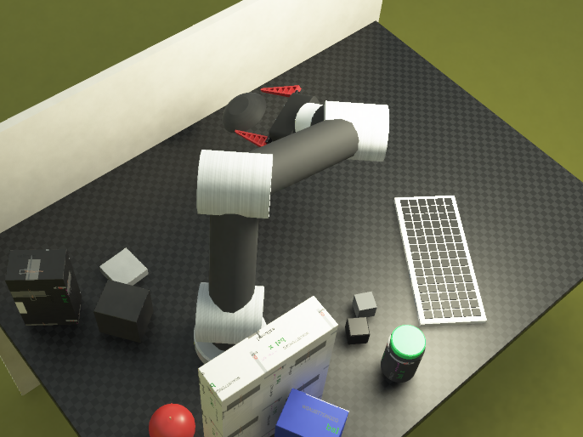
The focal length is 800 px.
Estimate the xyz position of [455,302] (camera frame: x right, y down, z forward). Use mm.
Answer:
(318, 163, 1546)

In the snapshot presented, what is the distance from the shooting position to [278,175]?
127.9 centimetres

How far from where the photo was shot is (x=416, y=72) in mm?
1929

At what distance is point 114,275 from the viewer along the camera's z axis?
153.2 centimetres

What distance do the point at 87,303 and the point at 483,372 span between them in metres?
1.185

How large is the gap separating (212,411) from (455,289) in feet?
1.956

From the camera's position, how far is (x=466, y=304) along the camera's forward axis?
154.4 cm

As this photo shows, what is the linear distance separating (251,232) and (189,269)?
32.8 cm

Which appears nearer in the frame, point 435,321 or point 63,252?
point 63,252

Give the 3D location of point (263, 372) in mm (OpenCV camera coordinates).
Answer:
(-40, 221, 1139)

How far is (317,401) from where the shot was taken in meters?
1.243

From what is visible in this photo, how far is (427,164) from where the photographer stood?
1.764 meters

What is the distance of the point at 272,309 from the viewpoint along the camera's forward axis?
5.026ft

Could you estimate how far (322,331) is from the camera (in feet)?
3.880

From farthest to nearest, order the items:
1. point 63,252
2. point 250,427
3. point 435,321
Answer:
point 435,321 > point 63,252 > point 250,427

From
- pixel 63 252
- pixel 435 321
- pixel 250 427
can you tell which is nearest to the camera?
pixel 250 427

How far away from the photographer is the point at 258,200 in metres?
1.226

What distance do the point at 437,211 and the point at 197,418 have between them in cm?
65.9

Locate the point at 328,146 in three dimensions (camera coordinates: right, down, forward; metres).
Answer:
(0.063, -0.122, 1.354)

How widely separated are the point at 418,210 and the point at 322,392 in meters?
0.472

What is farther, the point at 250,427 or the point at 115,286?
the point at 115,286

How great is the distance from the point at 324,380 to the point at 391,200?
496 mm
